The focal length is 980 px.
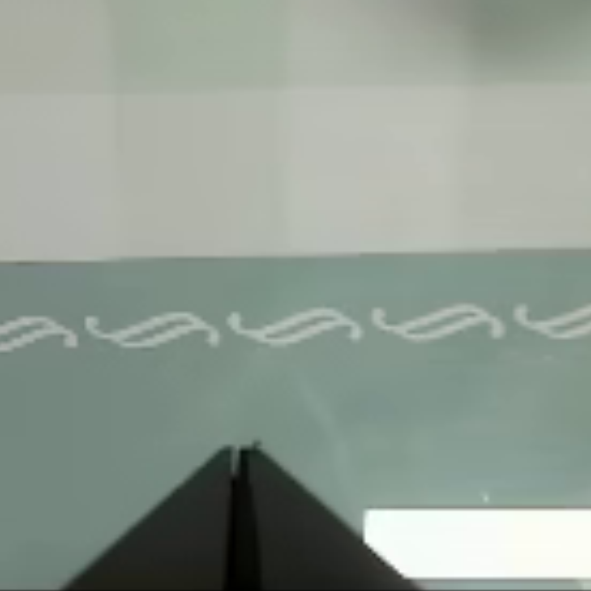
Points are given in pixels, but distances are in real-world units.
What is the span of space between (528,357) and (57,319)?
126 mm

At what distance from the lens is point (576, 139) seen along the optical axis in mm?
246

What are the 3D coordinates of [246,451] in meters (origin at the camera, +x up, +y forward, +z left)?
(-0.031, 0.196, 0.010)

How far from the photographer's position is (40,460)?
0.885 ft

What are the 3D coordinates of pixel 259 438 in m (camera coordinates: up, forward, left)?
(-0.040, 0.273, 0.010)

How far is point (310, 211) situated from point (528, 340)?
7.0cm

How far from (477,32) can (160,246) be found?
0.304 feet

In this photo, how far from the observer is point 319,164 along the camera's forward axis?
24.3cm

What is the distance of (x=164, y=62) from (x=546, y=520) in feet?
0.555

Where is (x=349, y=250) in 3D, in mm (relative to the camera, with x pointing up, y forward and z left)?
(12, 253, -14)

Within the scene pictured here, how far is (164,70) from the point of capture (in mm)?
230

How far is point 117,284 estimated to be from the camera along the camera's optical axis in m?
0.251

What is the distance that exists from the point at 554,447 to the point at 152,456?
0.369 feet

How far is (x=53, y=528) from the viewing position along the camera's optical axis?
0.280 m

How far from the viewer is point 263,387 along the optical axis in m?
0.266

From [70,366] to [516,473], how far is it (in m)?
0.128

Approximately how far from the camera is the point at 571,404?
276 mm

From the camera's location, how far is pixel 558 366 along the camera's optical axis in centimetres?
27.1
